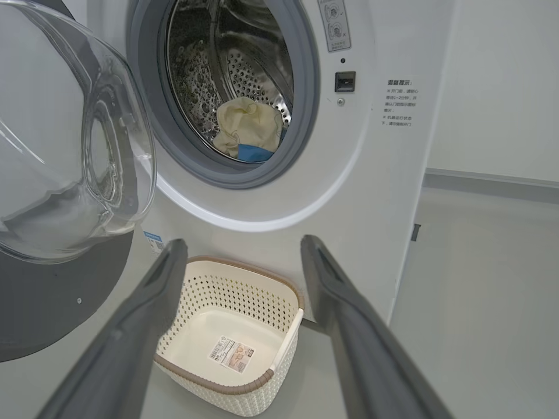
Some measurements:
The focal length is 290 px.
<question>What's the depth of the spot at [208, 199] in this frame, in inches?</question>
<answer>21.2</answer>
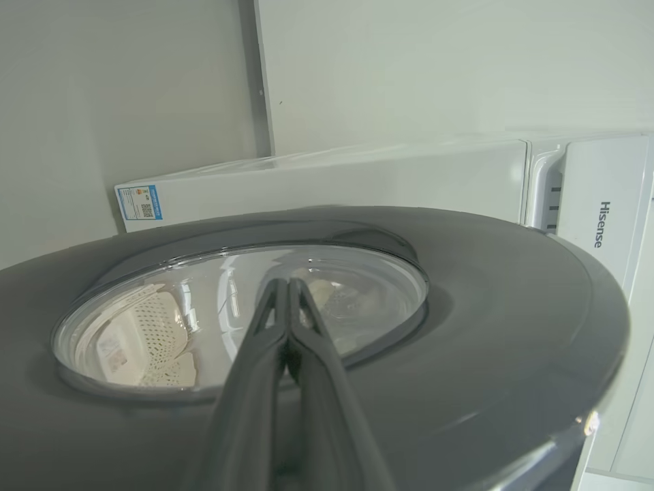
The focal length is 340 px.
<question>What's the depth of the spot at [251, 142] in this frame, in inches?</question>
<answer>43.9</answer>
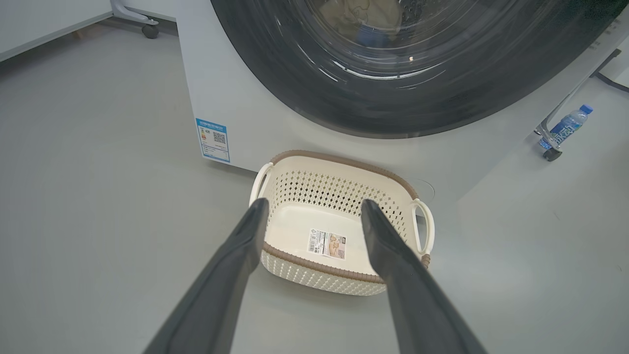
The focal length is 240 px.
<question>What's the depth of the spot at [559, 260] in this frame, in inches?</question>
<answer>23.3</answer>
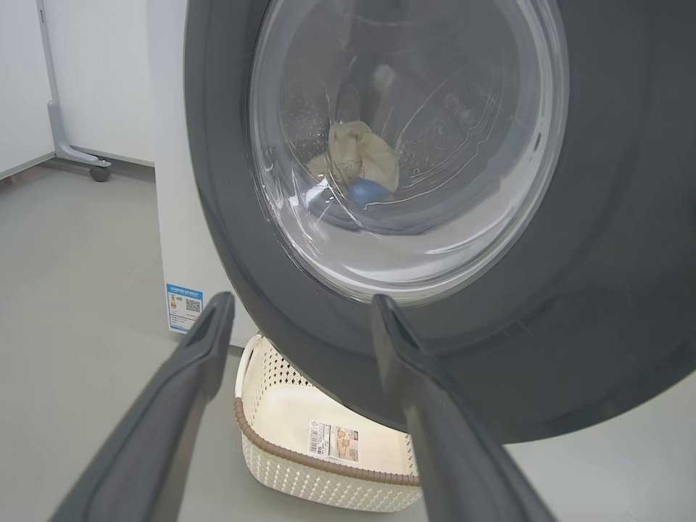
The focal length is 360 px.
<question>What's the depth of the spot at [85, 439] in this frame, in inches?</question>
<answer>18.2</answer>
